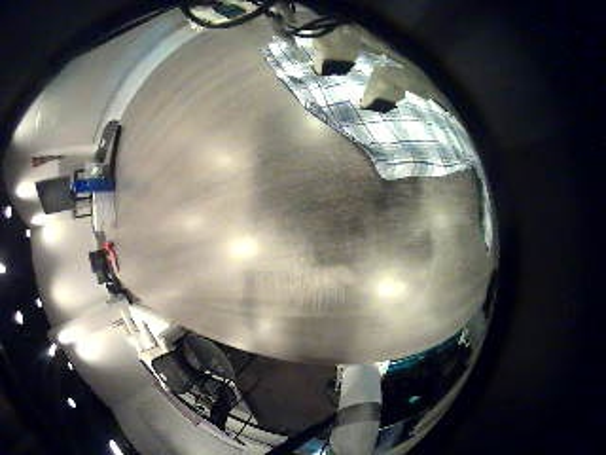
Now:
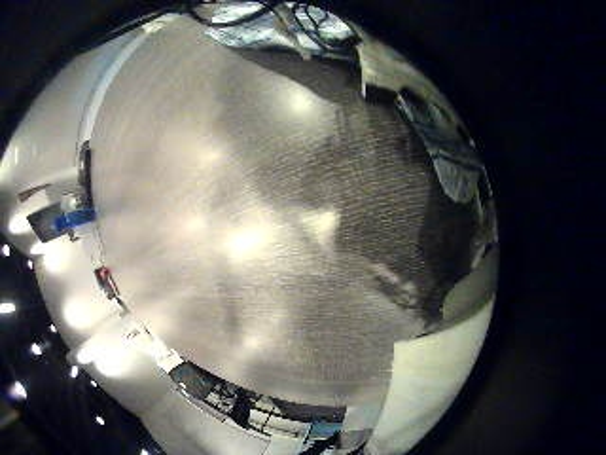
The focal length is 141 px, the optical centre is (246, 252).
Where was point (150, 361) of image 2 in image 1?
[132, 351]
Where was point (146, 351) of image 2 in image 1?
[129, 341]
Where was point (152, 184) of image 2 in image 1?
[214, 152]
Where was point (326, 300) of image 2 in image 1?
[326, 218]
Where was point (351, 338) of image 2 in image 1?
[344, 250]
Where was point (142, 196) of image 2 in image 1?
[200, 160]
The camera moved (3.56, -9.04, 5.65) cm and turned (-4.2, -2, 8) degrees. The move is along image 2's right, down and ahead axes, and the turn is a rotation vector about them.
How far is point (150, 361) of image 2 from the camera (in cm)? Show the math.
Same point in image 1: (132, 351)
Lens distortion: too large to triangulate
Depth by eye ≈ 244.8 cm
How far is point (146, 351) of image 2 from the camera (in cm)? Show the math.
Same point in image 1: (129, 341)
Lens distortion: too large to triangulate
Depth by eye ≈ 246.1 cm
